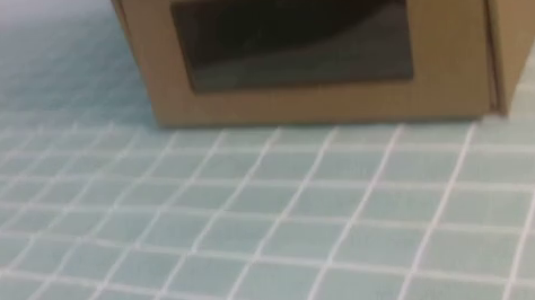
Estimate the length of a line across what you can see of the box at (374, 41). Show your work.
Physical size ≈ 29.8 cm
Opposite edges: (129, 41), (533, 41)
Size in pixels = 533 - 129 = 404 px
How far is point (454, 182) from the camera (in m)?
0.403
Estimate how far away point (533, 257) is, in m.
0.336
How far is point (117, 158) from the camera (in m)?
0.580
